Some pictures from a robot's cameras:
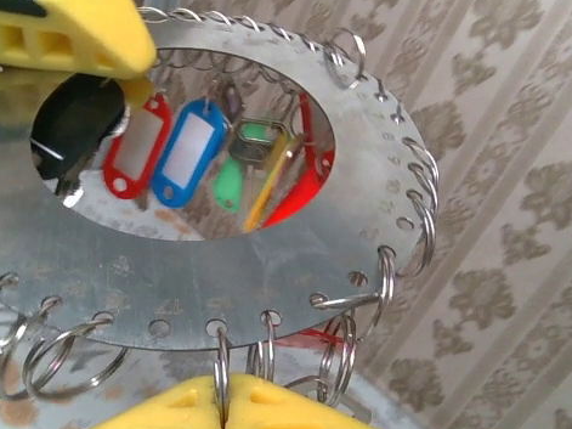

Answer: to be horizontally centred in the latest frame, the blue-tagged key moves right.
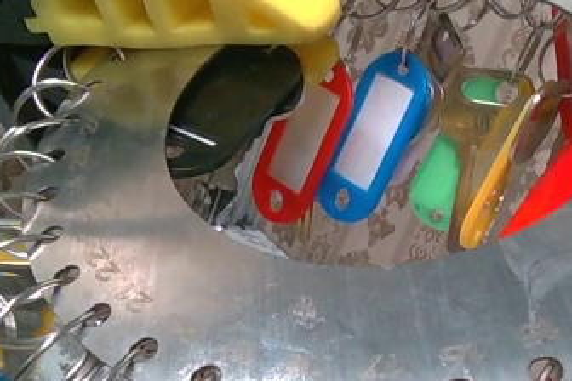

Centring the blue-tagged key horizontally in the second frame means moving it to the left.
